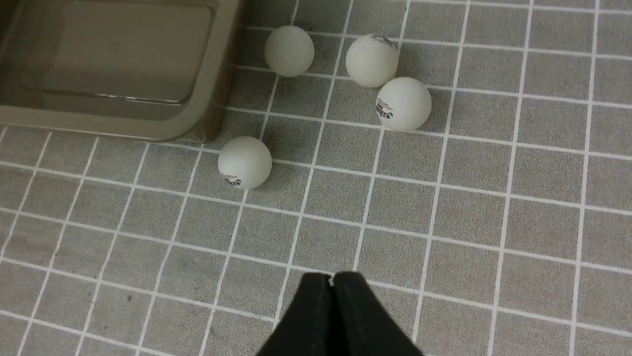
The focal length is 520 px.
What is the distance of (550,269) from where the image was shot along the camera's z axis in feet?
1.123

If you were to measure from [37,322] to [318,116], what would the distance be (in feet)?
0.928

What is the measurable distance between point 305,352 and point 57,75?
0.502 meters

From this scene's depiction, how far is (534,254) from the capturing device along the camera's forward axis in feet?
1.139

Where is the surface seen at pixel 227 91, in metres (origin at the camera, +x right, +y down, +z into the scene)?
(-0.073, -0.072, 0.431)

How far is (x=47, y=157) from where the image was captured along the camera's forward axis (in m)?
0.477

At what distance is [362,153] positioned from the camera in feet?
1.315

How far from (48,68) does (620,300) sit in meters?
0.518

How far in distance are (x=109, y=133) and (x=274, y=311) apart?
0.169 metres

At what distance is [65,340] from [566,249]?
37.8 cm

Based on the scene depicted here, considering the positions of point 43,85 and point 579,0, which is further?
point 43,85

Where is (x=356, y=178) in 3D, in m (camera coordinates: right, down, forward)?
(0.031, 0.000, 0.395)

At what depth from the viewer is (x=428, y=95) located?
0.379m

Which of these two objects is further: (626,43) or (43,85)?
(43,85)

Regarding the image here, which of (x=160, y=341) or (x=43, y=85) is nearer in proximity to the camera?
(x=160, y=341)

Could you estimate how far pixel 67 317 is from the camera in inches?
16.42

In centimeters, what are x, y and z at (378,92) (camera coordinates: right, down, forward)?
(5.0, -6.9, 41.6)

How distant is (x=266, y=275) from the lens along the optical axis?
38.6cm

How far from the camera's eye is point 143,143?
1.480ft

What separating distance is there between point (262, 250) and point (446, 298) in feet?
0.453

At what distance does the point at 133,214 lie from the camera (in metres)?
0.433
